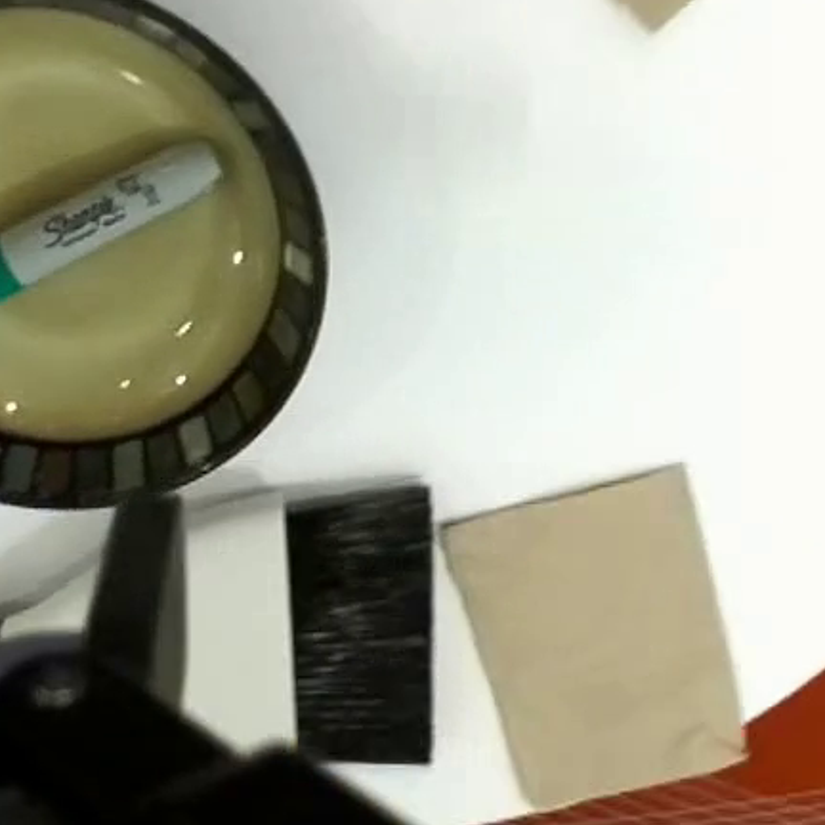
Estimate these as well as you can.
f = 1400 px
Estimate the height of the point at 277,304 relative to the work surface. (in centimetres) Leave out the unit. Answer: 3.4
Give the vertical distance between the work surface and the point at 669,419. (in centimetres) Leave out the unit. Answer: 0.0
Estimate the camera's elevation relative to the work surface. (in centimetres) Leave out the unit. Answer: 50.9
